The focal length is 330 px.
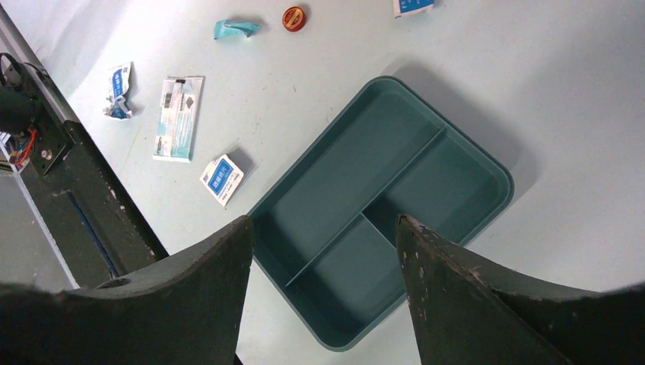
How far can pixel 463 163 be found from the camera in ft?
0.945

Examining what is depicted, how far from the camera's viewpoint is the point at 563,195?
0.858ft

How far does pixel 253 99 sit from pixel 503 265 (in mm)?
297

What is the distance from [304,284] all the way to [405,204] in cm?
12.7

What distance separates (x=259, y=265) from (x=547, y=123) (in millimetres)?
283

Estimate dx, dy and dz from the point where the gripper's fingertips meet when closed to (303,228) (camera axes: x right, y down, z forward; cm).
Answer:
(-2.1, 2.8, 18.2)

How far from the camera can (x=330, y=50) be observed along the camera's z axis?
0.342 metres

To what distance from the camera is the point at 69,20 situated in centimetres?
48.9

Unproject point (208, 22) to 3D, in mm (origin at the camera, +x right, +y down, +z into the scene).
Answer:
(-144, -199, 400)

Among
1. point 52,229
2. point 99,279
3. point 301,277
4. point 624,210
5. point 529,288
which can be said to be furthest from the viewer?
point 52,229

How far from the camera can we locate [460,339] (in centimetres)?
7.9

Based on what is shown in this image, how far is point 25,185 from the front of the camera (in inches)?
18.82

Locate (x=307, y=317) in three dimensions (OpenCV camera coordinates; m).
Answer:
(-0.016, 0.122, 0.299)

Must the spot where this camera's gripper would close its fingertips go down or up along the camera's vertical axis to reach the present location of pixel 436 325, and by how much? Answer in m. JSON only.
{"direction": "down", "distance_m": 0.025}

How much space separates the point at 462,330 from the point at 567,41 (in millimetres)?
300

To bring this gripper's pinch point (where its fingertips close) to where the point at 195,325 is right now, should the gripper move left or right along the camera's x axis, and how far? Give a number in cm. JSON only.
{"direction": "left", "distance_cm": 3.2}

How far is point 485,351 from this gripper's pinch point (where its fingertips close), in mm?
90

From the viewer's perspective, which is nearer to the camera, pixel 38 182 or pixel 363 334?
pixel 363 334

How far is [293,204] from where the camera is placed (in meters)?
0.338

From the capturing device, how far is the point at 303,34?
0.354m

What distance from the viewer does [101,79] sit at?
0.454 meters

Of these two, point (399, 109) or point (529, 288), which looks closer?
point (529, 288)

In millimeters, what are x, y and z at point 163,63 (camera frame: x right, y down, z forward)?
(-207, -155, 417)

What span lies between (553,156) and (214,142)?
1.107ft

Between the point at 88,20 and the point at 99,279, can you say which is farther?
the point at 88,20

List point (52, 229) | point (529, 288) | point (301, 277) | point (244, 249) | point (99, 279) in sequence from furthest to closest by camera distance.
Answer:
point (52, 229)
point (99, 279)
point (301, 277)
point (244, 249)
point (529, 288)

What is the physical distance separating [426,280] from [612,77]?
0.903ft
